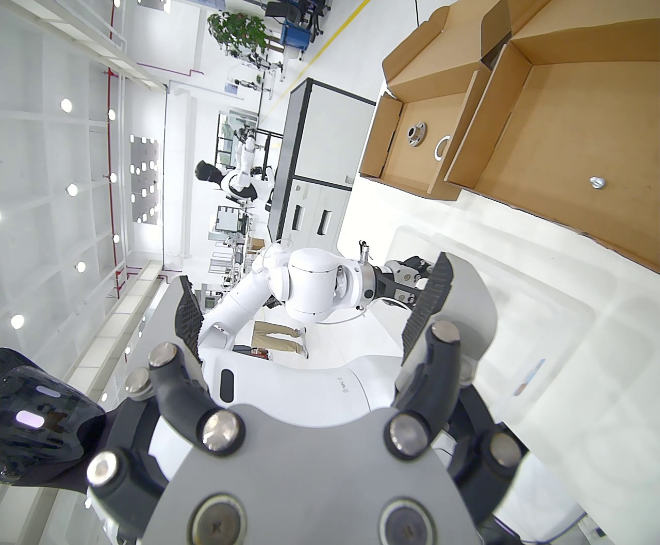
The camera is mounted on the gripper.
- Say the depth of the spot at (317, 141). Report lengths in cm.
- Maybe 98.6 cm.
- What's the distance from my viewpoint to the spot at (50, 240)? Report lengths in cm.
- Roughly 357.1 cm from the viewpoint.
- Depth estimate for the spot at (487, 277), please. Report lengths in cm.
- 39.7 cm.
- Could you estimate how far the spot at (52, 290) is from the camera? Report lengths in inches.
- 147.0 in, roughly.
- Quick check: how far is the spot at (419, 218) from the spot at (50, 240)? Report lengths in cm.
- They're about 522.9 cm apart.
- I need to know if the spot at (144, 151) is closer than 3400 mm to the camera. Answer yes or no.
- No
